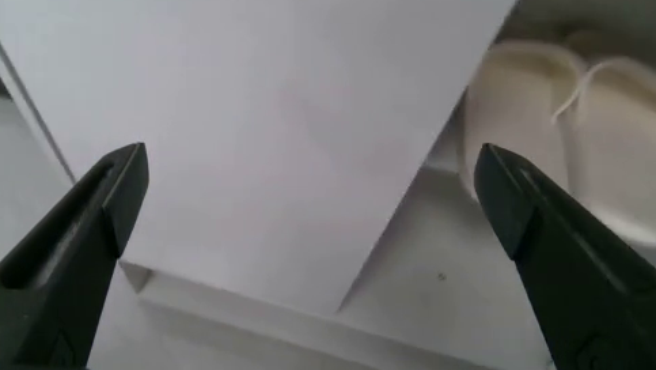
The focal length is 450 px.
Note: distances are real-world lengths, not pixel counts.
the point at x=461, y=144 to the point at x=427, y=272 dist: 0.20 m
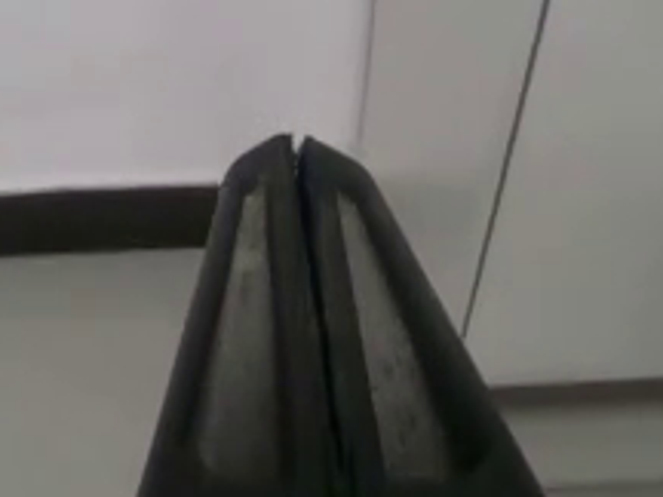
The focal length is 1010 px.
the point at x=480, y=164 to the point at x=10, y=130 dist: 0.36 m
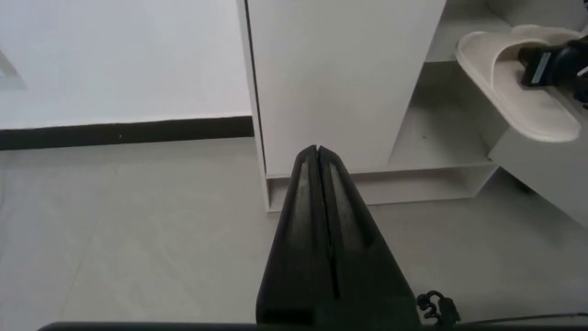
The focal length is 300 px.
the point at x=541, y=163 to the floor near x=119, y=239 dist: 0.81 m
